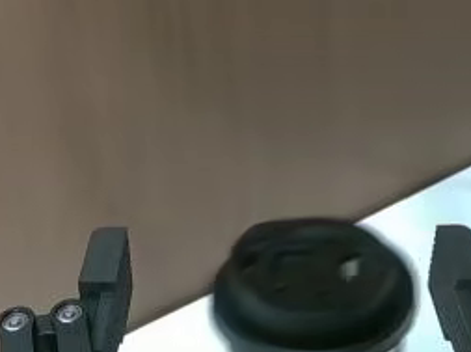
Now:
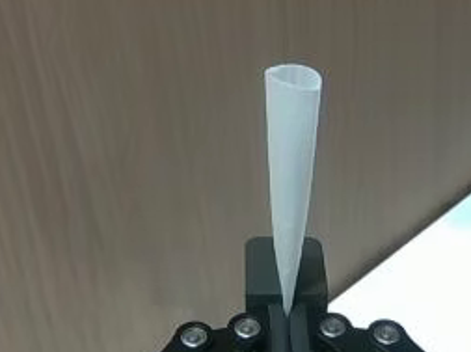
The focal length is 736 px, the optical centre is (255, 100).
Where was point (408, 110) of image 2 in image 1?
[467, 32]
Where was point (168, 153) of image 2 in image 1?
[254, 5]
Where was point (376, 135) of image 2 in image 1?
[437, 47]
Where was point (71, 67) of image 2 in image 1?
out of view
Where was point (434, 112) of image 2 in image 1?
out of view
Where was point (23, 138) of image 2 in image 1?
out of view
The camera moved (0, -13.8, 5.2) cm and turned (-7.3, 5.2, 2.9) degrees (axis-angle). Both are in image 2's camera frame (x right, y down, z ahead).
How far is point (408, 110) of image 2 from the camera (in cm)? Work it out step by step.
Match in image 1: (467, 32)
Lens distortion: small
Corrected for the turn = (467, 32) rotated by (7.3, -5.2, -2.9) degrees = (394, -71)
Parallax in y = -71 − 110 = -181 px
Pixels from centre = -71 − 100 = -171 px
Depth = (focal length × move down − pixels from centre × move ahead) / parallax = (736 × (-13.8) − (-171) × 5.2) / (-181) = (-10156.8 − (-889.2)) / (-181) = -9267.6 / (-181) = 51.2 cm
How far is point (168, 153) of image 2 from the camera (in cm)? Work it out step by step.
Match in image 1: (254, 5)
Lens distortion: small
Corrected for the turn = (254, 5) rotated by (7.3, -5.2, -2.9) degrees = (179, -91)
Parallax in y = -91 − 153 = -244 px
Pixels from centre = -91 − 100 = -191 px
Depth = (focal length × move down − pixels from centre × move ahead) / parallax = (736 × (-13.8) − (-191) × 5.2) / (-244) = (-10156.8 − (-993.2)) / (-244) = -9163.6 / (-244) = 37.6 cm
